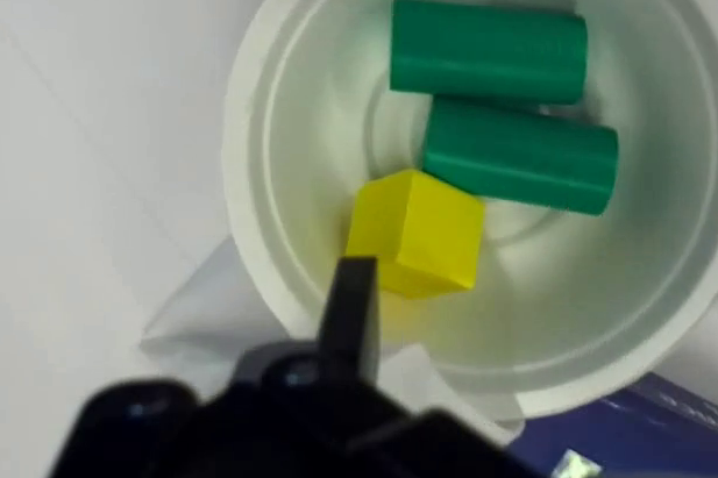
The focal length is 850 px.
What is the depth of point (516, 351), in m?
0.272
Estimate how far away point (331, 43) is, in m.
0.260
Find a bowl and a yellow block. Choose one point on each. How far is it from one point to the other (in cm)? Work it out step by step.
Bowl: at (666, 57), depth ≈ 26.6 cm
Yellow block: at (418, 236), depth ≈ 25.6 cm
Difference in the image plane ≈ 9.5 cm
Depth difference = 26.6 − 25.6 = 1.0 cm
Distance = √(difference in the image plane² + depth difference²) = √(9.5² + 1.0²) = 9.6 cm
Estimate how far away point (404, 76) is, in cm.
27.0
